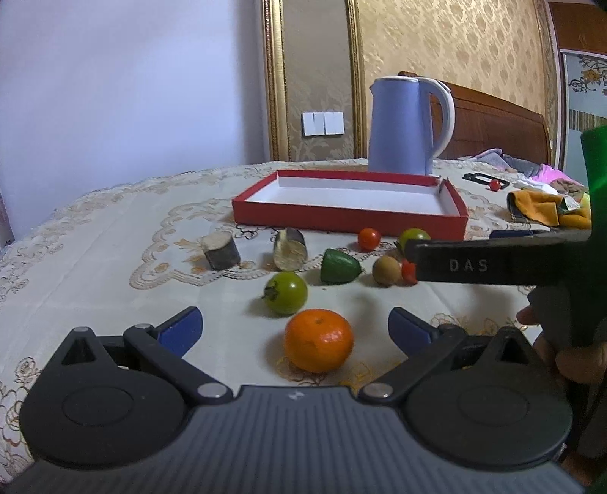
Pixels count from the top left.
Query: Is the orange fruit at pixel (x=319, y=338) small enough across to fit a 7 cm opening?
[A] No
[B] Yes
Result: [B]
Query: How far into the scene is the orange fruit at pixel (x=319, y=338), counting from the camera?
[A] 23 cm
[B] 16 cm
Result: [B]
